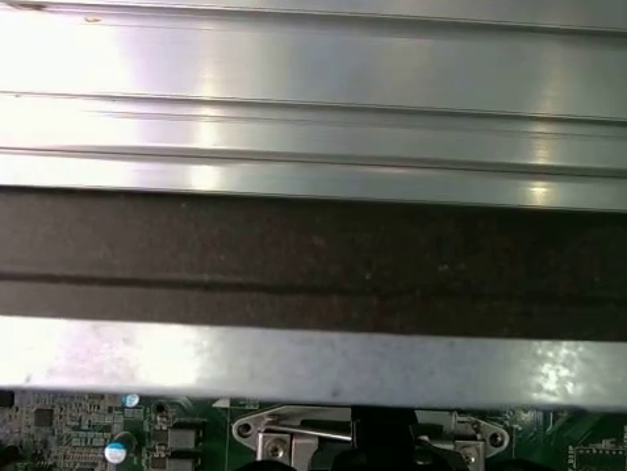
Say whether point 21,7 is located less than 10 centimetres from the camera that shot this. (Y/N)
N
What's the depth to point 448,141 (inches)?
8.7 inches
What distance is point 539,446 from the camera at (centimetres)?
19.2 centimetres
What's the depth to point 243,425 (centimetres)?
19.7 centimetres
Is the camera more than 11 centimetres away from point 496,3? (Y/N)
Y
